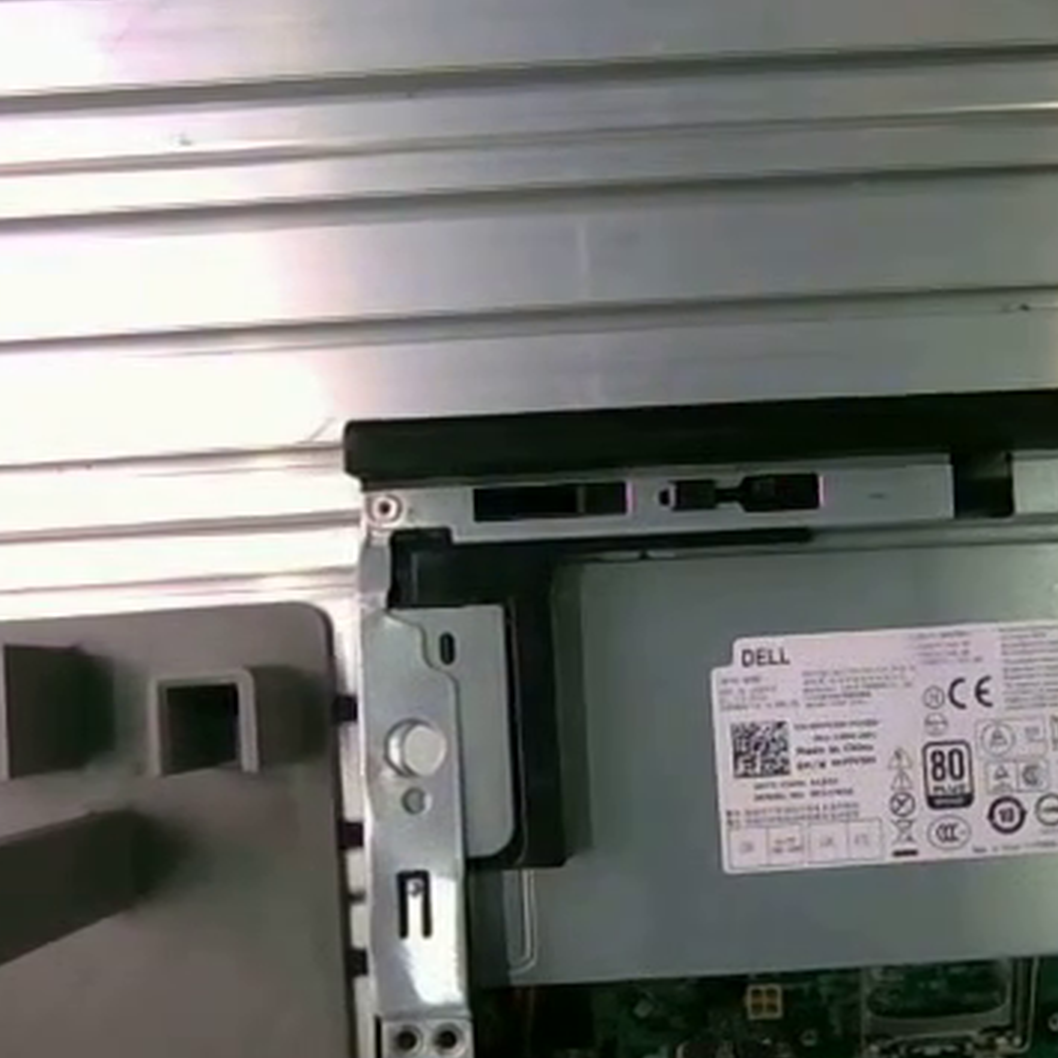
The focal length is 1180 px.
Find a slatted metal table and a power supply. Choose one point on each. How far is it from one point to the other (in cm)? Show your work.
Slatted metal table: pixel (606, 162), depth: about 38.1 cm
Power supply: pixel (862, 755), depth: about 21.5 cm
Gap across the image: about 18.2 cm
Depth gap = 38.1 - 21.5 = 16.6 cm
Straight-line distance = sqrt(gap across the image^2 + depth gap^2) = sqrt(18.2^2 + 16.6^2) = 24.6 cm
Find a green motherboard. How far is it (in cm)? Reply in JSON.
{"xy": [910, 1053], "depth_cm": 34.9}
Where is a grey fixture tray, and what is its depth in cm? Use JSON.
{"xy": [13, 877], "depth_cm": 29.7}
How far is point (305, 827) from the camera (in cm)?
36.6
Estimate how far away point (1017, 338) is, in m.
0.380
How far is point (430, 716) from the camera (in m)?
0.201
